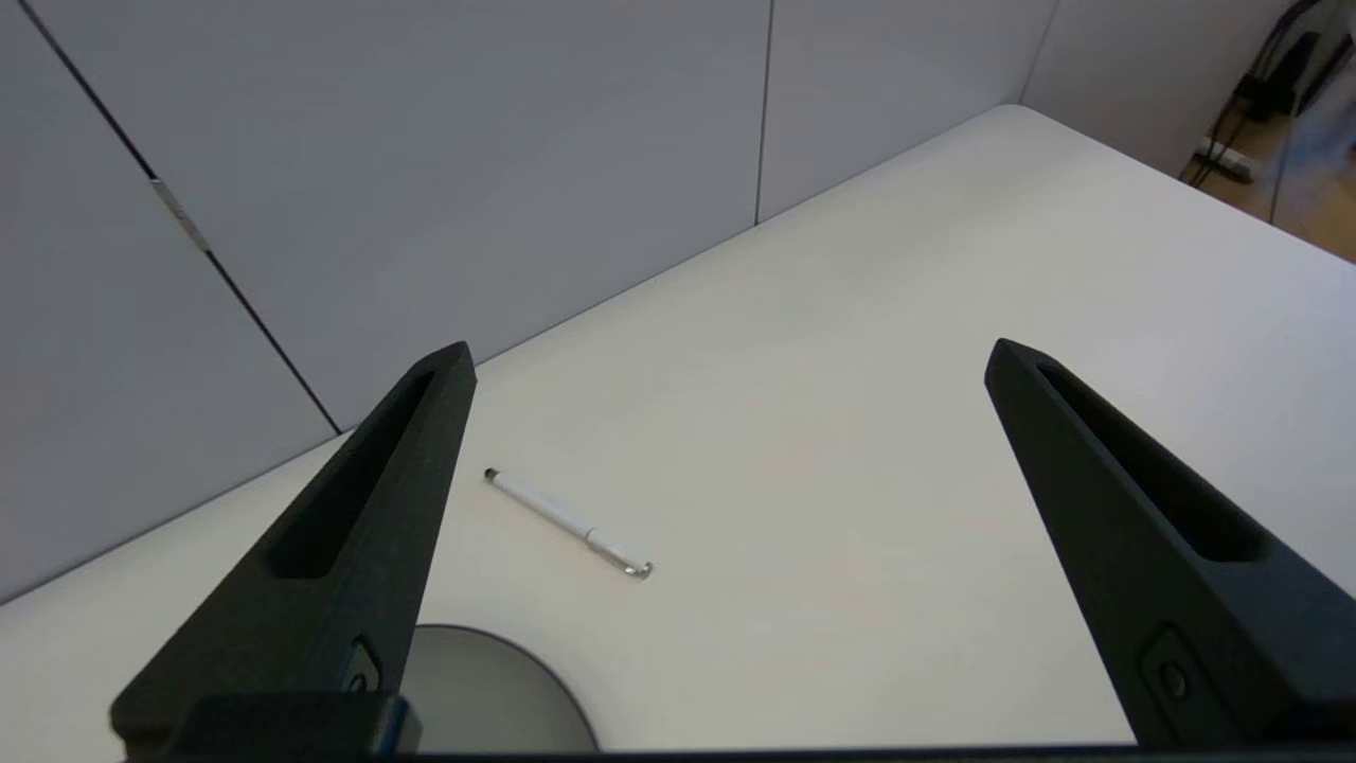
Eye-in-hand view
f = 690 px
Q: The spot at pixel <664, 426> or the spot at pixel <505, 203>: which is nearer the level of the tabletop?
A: the spot at pixel <664, 426>
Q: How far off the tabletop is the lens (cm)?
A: approx. 41.9 cm
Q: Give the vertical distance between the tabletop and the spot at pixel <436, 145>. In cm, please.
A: approx. 19.4 cm
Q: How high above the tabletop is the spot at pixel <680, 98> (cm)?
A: approx. 16.2 cm
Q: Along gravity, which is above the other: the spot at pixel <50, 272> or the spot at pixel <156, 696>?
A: the spot at pixel <156, 696>
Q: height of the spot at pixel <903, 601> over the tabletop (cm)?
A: approx. 0.0 cm
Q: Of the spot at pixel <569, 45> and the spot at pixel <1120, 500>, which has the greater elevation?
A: the spot at pixel <1120, 500>
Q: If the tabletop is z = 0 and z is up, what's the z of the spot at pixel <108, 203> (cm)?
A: approx. 22.6 cm
